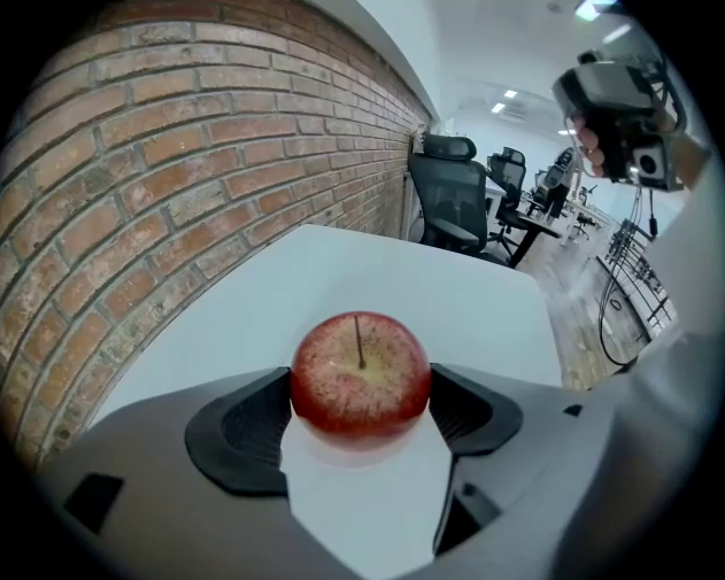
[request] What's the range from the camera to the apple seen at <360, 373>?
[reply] 6.5 cm
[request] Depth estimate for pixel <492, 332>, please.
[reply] 19.4 cm
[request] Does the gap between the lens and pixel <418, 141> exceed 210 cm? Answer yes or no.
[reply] No
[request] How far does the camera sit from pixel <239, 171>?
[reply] 26.3 cm
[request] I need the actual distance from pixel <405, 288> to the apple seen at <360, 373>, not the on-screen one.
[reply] 21.0 cm
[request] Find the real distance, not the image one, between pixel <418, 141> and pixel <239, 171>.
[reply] 144.1 cm
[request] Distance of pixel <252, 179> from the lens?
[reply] 29.6 cm
